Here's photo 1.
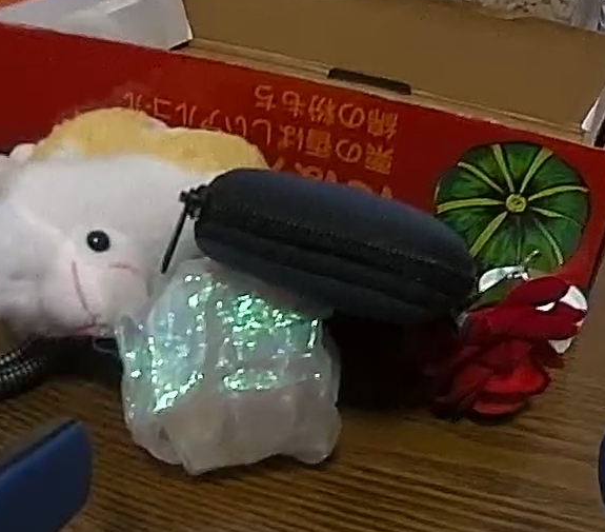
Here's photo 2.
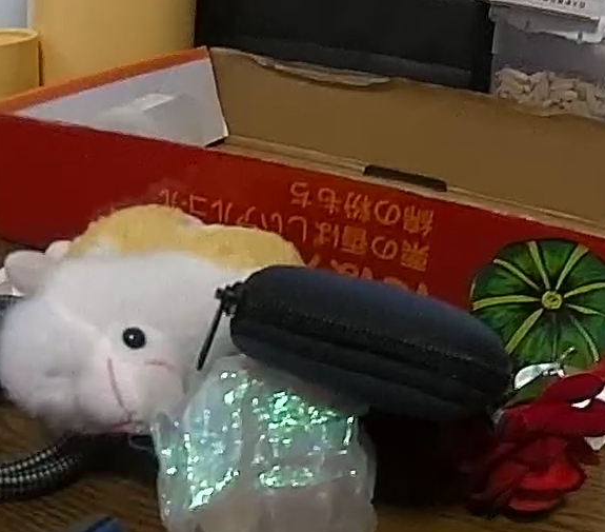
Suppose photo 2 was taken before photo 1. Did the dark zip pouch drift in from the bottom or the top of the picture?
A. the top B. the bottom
B.
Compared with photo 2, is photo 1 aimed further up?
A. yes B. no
B.
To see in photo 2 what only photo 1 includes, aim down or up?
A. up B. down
B.
